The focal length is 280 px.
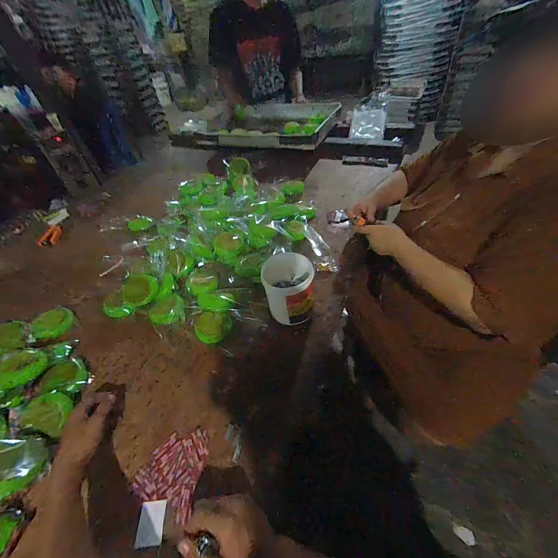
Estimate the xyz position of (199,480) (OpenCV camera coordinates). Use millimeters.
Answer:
(-129, 326, 448)

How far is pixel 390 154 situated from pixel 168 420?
3.568ft

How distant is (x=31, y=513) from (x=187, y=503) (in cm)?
24.1

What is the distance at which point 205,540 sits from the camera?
0.336m

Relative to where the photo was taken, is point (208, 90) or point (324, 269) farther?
point (208, 90)

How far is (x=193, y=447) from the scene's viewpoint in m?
0.479

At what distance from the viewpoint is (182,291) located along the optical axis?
686 mm

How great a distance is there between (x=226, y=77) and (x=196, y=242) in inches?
44.30

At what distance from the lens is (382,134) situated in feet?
3.609

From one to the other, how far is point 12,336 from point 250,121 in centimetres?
135.7

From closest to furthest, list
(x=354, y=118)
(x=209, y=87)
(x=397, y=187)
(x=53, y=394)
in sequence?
(x=53, y=394)
(x=397, y=187)
(x=354, y=118)
(x=209, y=87)

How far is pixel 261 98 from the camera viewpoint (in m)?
1.445

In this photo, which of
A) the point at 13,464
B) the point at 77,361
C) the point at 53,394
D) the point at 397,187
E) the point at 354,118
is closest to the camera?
the point at 13,464

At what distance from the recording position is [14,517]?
1.356ft

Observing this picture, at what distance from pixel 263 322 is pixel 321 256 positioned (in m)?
0.248

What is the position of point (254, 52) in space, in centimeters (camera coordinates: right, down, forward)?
(-11.9, -110.9, 135.4)

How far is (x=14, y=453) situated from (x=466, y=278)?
2.867 ft

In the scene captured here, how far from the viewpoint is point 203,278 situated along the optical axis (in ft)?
2.306

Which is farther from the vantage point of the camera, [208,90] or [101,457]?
[208,90]

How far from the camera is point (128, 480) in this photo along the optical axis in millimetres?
449

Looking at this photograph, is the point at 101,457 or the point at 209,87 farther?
the point at 209,87

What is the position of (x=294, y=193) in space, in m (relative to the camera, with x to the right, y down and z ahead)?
(0.052, -0.296, 0.953)

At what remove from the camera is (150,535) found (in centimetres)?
40.4
